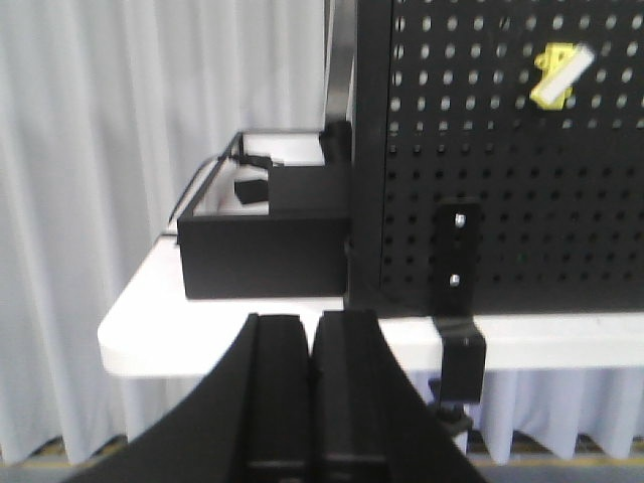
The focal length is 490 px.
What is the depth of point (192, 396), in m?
0.080
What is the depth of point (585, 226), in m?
0.347
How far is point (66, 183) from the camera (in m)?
1.097
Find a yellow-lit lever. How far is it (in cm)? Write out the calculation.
Position in the image: (561, 62)
Edge pixels: (536, 103), (574, 44)
Size in pixels = sqrt((574 - 536)^2 + (103 - 44)^2) = 70 px
True size ≈ 4.3 cm
Distance from the camera = focal length * true size / size in pixels = 490 * 4.3 / 70 = 30.1 cm
